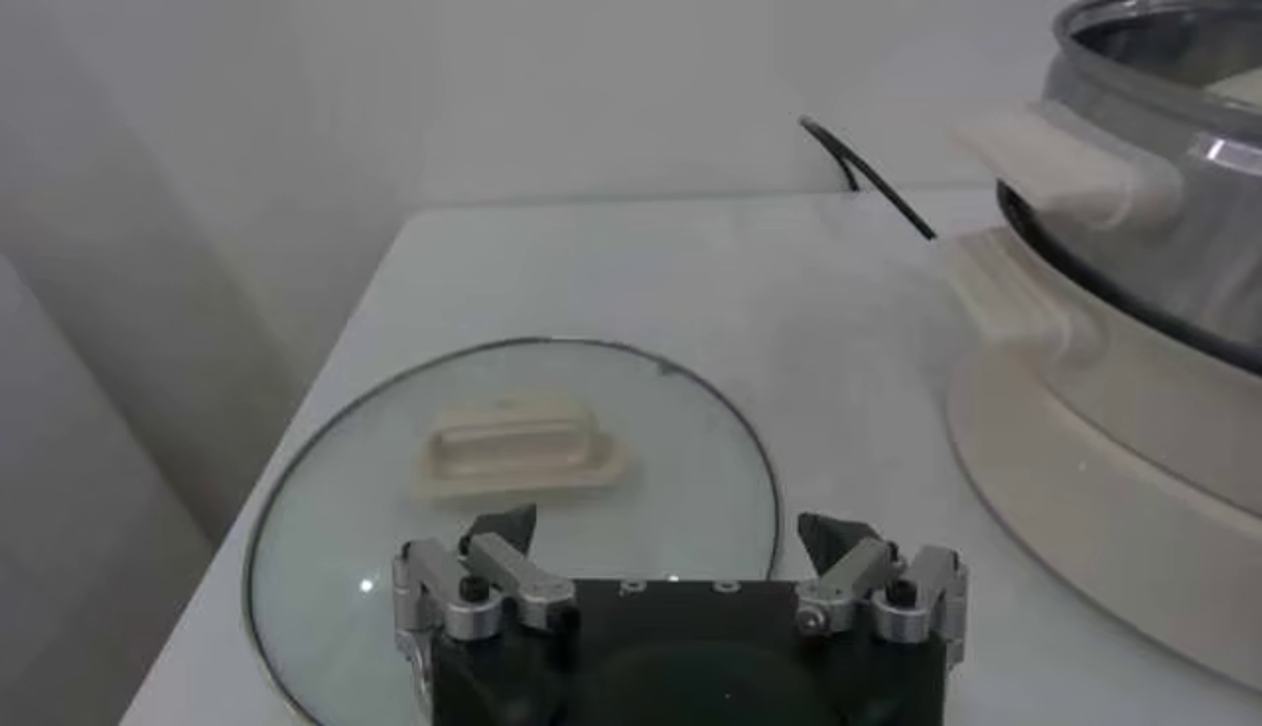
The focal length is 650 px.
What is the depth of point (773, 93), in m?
0.59
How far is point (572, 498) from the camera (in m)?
0.35
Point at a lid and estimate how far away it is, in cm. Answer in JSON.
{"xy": [681, 519], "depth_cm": 34.3}
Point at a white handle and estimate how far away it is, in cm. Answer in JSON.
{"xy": [1089, 178], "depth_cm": 21.9}
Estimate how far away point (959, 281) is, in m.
0.29
